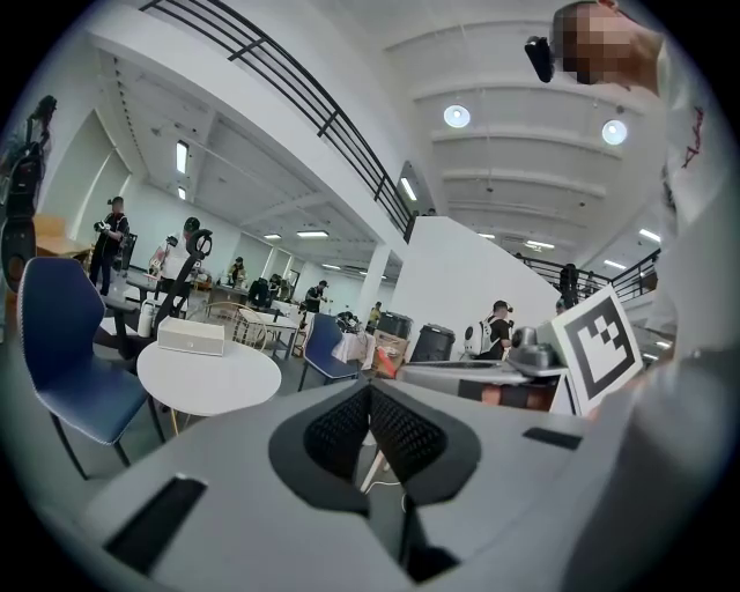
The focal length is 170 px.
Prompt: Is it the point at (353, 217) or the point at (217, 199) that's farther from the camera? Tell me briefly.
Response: Probably the point at (217, 199).

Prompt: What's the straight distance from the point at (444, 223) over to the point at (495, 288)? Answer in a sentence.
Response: They're about 6ft apart.

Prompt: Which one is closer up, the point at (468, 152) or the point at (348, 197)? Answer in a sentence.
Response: That's the point at (348, 197).

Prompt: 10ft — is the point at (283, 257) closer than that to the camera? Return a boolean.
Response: false

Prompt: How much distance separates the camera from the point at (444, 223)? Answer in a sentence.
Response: Its depth is about 13ft.

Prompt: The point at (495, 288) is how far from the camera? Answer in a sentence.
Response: It's roughly 10ft from the lens.

